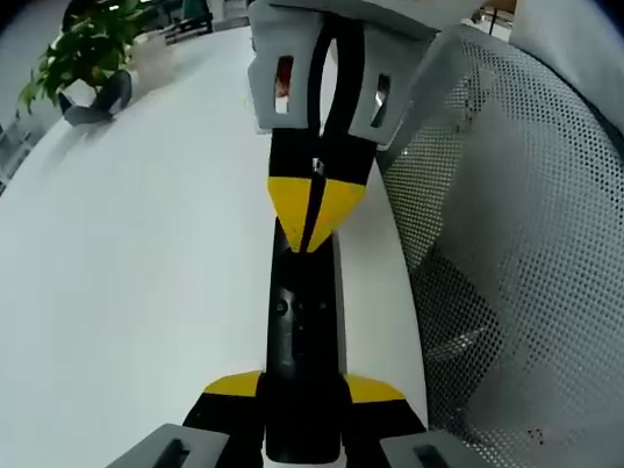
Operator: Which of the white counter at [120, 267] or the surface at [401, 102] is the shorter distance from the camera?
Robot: Looking at the white counter at [120, 267] and the surface at [401, 102], what sits nearer the lens is the surface at [401, 102].
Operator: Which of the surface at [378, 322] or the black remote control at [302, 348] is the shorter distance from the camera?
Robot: Looking at the surface at [378, 322] and the black remote control at [302, 348], what sits nearer the lens is the black remote control at [302, 348].
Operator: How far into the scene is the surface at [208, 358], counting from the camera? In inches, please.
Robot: The distance from the camera to the surface at [208, 358] is 4.9 in.
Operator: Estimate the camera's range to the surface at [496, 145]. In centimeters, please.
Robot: From where the picture was taken, the surface at [496, 145] is about 14.3 cm away.
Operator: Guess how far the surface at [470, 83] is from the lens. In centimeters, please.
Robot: The camera is separated from the surface at [470, 83] by 15.2 cm.
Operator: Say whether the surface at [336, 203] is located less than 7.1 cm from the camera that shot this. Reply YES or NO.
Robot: NO
